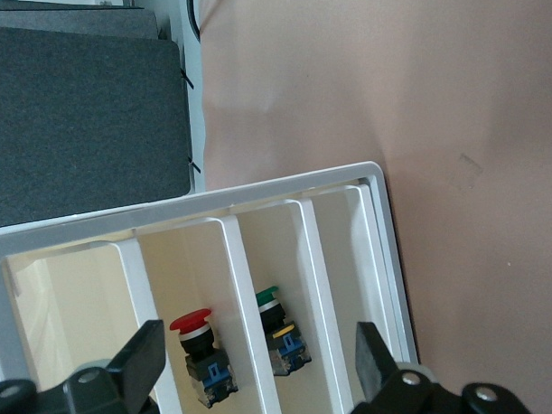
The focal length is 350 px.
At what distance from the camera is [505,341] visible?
0.824 feet

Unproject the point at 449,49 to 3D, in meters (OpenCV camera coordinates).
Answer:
(0.124, -0.113, 0.248)

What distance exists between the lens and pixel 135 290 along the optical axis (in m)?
0.205

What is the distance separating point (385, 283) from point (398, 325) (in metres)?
0.042

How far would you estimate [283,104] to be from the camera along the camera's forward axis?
42.8cm

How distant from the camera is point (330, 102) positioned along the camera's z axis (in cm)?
36.0

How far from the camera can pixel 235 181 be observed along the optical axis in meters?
0.578

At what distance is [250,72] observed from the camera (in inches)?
18.77

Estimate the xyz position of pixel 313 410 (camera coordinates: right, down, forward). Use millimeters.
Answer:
(35, 189, 320)

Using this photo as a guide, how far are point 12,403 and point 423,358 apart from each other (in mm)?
317

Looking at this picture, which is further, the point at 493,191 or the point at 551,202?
the point at 493,191

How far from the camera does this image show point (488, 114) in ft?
0.767

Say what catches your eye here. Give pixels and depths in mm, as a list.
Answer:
- red-capped switch (200, 346): 308 mm
- green push button (284, 339): 317 mm

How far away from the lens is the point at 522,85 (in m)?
0.214

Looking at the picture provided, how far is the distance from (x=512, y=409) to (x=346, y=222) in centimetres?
24.3

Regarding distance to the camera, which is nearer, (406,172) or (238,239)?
(238,239)

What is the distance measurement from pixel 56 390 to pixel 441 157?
0.270 m

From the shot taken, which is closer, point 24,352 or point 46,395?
point 46,395
